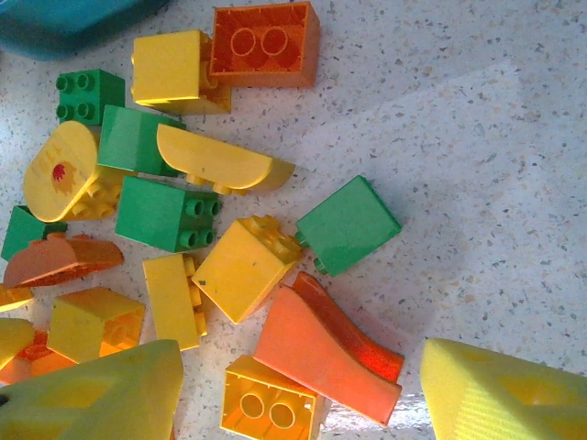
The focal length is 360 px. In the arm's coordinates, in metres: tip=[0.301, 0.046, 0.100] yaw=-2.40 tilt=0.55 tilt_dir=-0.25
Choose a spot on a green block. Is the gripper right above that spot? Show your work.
Green block: pixel (351, 224)
Going straight down, the gripper lands at: (356, 291)
Gap right in the image: about 0.000 m
Gap up in the image: about 0.034 m
Image right, in the arm's axes = (cos(yaw), sin(yaw)) = (cos(-2.40), sin(-2.40)) = (-0.737, -0.675)
Image up, in the arm's axes = (-sin(yaw), cos(yaw)) = (0.675, -0.737)
Move = gap right * image right + gap up * image up = 0.000 * (-0.737, -0.675) + 0.034 * (0.675, -0.737) = (0.023, -0.025) m
Goal = tip + move = (0.301, 0.046) + (0.023, -0.025) = (0.324, 0.021) m
Distance to move = sqrt(0.023^2 + (-0.025)^2) = 0.034 m
Lined up (within 0.02 m)? 0.034 >= 0.02, so no
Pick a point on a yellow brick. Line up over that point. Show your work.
Yellow brick: pixel (253, 256)
Going straight down, the gripper lands at: (356, 291)
Gap right in the image: about -0.041 m
Gap up in the image: about 0.020 m
Image right, in the arm's axes = (cos(yaw), sin(yaw)) = (cos(-2.40), sin(-2.40)) = (-0.737, -0.675)
Image up, in the arm's axes = (-sin(yaw), cos(yaw)) = (0.675, -0.737)
Move = gap right * image right + gap up * image up = -0.041 * (-0.737, -0.675) + 0.020 * (0.675, -0.737) = (0.044, 0.013) m
Goal = tip + move = (0.301, 0.046) + (0.044, 0.013) = (0.345, 0.059) m
Distance to move = sqrt(0.044^2 + 0.013^2) = 0.046 m
Lined up already (within 0.02 m)? 0.046 >= 0.02, so no
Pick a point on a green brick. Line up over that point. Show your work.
Green brick: pixel (86, 91)
Going straight down, the gripper lands at: (356, 291)
Gap right in the image: about -0.151 m
Gap up in the image: about 0.111 m
Image right, in the arm's axes = (cos(yaw), sin(yaw)) = (cos(-2.40), sin(-2.40)) = (-0.737, -0.675)
Image up, in the arm's axes = (-sin(yaw), cos(yaw)) = (0.675, -0.737)
Move = gap right * image right + gap up * image up = -0.151 * (-0.737, -0.675) + 0.111 * (0.675, -0.737) = (0.186, 0.020) m
Goal = tip + move = (0.301, 0.046) + (0.186, 0.020) = (0.487, 0.066) m
Distance to move = sqrt(0.186^2 + 0.020^2) = 0.187 m
Lined up already (within 0.02 m)? 0.187 >= 0.02, so no
